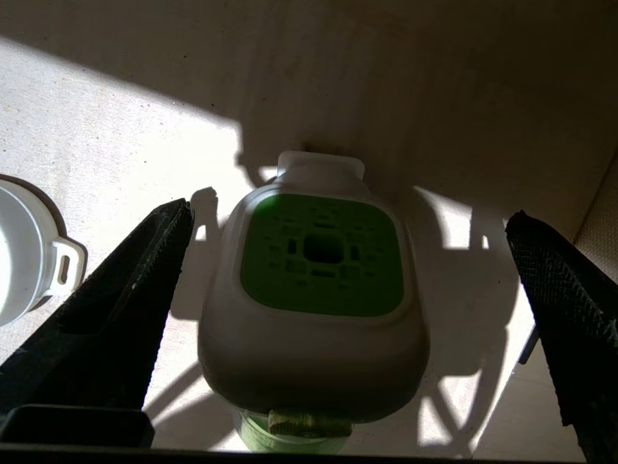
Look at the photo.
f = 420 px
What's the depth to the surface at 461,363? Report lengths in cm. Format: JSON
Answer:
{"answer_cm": 16.7}
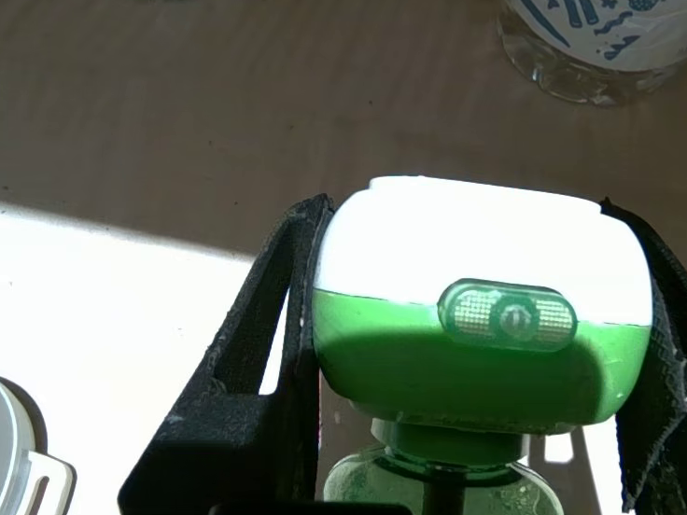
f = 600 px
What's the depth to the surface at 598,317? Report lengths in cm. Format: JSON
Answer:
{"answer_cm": 7.2}
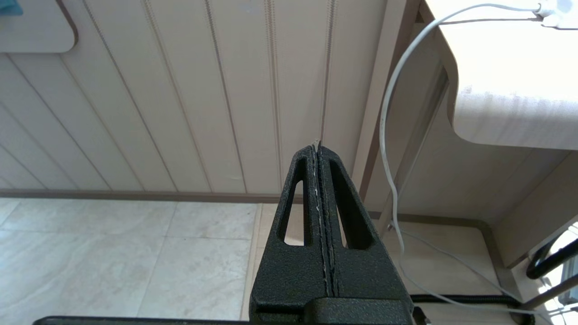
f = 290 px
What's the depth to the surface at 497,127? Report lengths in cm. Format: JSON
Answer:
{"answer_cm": 25.8}
